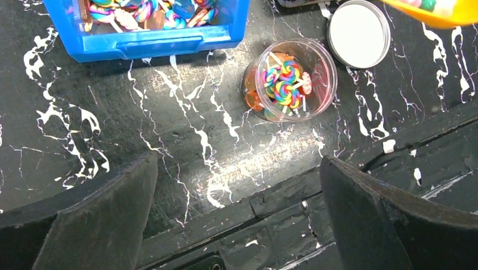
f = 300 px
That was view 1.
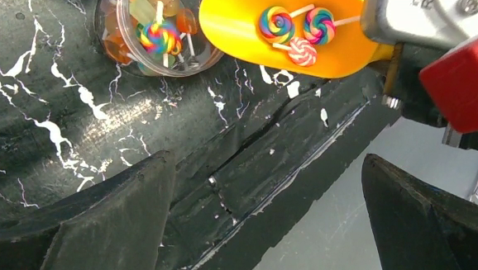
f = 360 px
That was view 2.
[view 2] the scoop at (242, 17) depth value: 0.25 meters
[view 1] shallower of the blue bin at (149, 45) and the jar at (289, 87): the blue bin
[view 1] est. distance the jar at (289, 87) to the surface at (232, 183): 0.12 meters
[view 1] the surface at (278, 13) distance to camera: 0.34 meters
